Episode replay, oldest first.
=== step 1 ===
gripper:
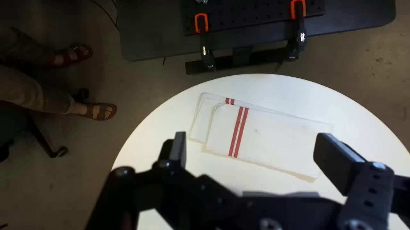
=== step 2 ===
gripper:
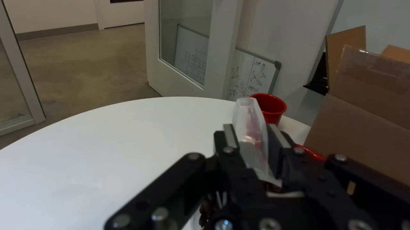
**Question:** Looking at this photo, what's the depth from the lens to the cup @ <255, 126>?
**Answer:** Approximately 6.8 inches

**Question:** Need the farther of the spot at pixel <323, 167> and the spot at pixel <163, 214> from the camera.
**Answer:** The spot at pixel <323, 167>

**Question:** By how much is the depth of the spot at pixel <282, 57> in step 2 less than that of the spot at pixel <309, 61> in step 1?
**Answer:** 18.2 inches

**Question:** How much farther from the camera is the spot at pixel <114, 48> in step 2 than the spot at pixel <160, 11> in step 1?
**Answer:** 87.8 inches

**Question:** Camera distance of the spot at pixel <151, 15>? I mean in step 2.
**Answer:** Approximately 68.1 inches

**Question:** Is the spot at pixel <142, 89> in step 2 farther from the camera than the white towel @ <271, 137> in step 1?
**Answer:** Yes

